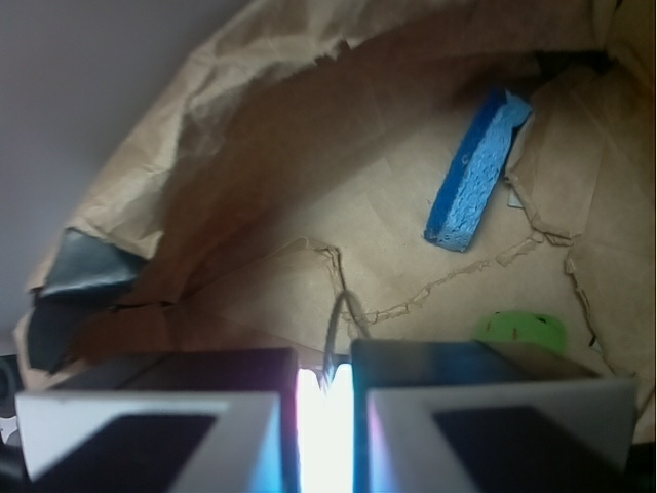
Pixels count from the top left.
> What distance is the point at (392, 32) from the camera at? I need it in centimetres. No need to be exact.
10
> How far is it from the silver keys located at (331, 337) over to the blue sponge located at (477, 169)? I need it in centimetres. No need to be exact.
11
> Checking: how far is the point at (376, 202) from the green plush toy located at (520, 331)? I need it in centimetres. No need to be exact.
10
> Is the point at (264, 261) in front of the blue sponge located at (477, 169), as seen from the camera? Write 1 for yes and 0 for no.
0
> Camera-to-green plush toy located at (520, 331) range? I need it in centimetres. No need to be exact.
16
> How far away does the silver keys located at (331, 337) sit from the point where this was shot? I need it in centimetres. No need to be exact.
18
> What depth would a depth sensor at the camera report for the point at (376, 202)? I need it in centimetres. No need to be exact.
18
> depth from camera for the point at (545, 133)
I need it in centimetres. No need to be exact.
16
